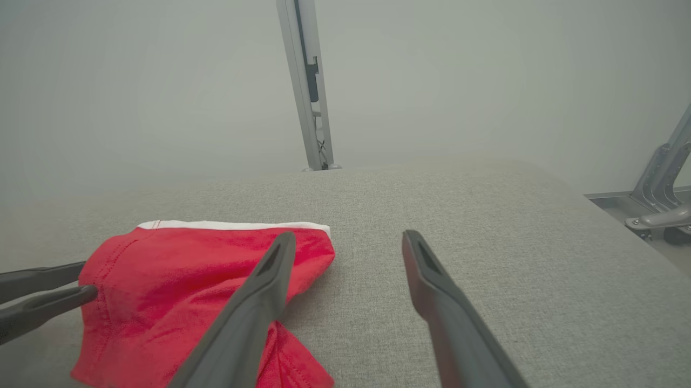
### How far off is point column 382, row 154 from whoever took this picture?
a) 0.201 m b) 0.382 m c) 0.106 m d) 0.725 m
d

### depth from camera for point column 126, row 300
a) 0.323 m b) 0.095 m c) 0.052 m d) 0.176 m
d

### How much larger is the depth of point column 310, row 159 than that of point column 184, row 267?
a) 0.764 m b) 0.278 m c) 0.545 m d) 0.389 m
c

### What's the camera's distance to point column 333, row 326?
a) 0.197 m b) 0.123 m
a

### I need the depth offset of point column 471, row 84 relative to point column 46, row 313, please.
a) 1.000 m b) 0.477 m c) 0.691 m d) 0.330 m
b

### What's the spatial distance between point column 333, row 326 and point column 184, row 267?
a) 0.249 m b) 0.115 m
b

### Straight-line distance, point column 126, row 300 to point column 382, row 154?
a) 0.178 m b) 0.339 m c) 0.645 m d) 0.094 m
c

